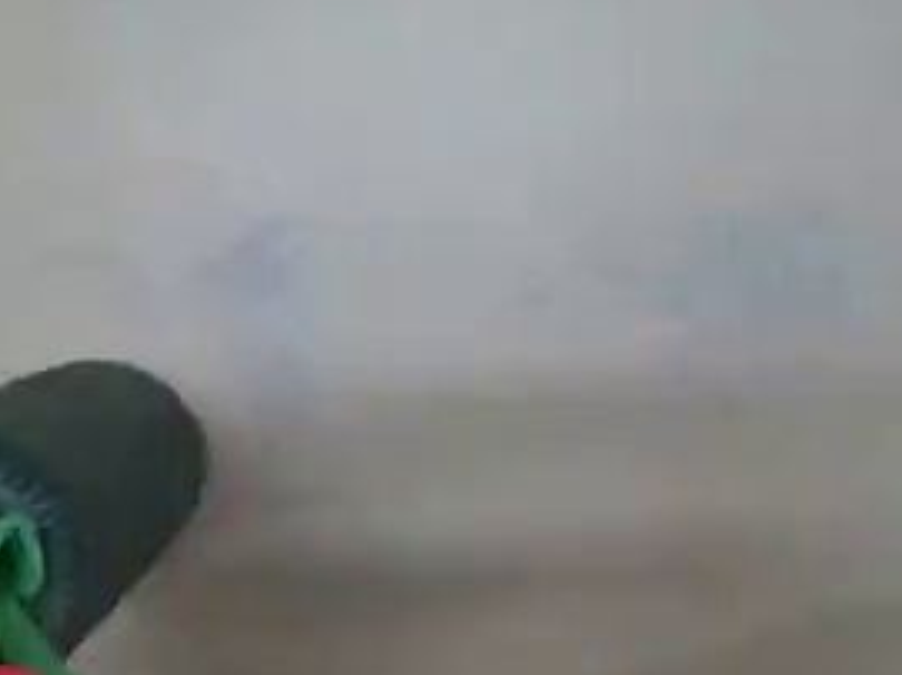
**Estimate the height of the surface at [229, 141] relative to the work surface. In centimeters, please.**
0.0 centimeters.

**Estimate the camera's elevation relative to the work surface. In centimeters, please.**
57.7 centimeters.

